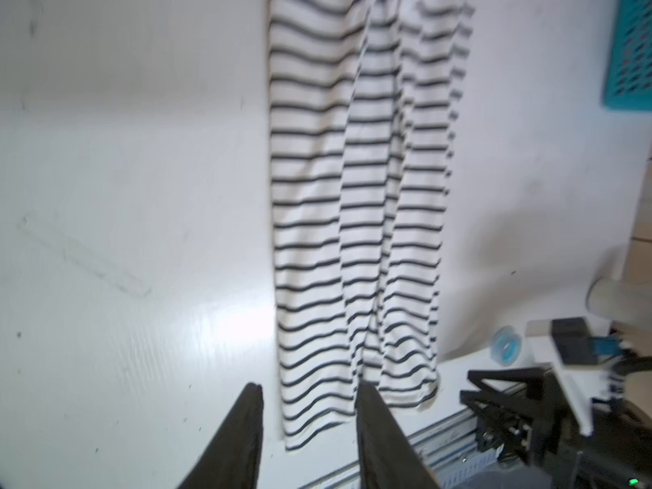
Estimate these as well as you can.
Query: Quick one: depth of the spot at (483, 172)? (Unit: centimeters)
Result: 33.6
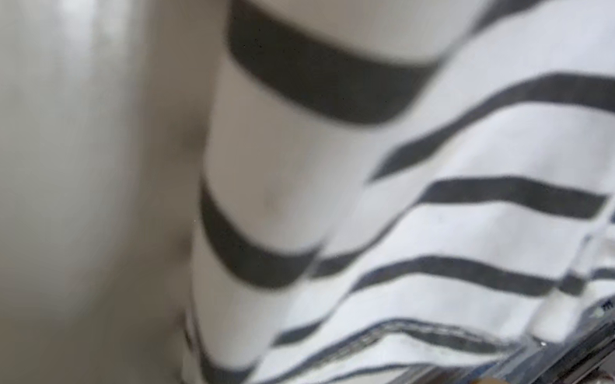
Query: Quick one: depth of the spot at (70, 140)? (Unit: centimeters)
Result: 4.8
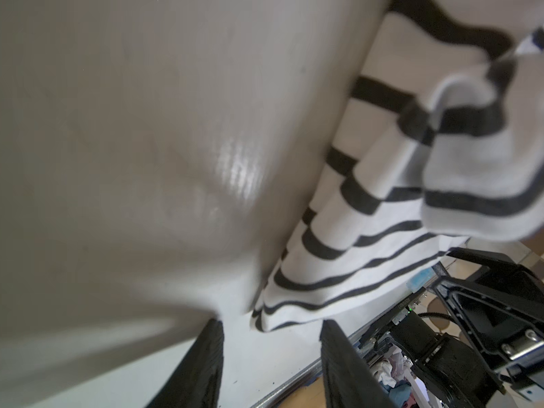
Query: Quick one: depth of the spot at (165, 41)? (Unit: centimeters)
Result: 3.7
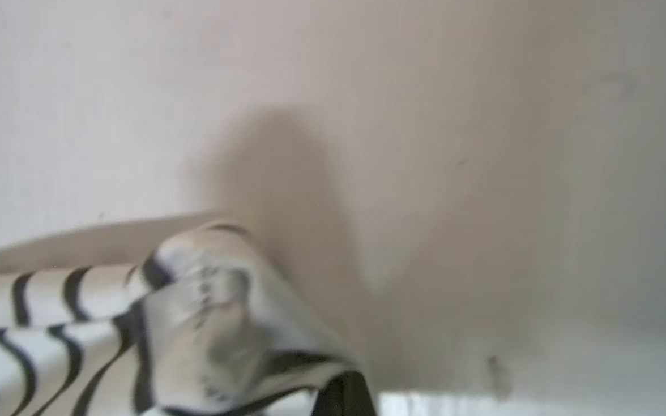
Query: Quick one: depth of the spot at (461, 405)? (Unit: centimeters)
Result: 9.9
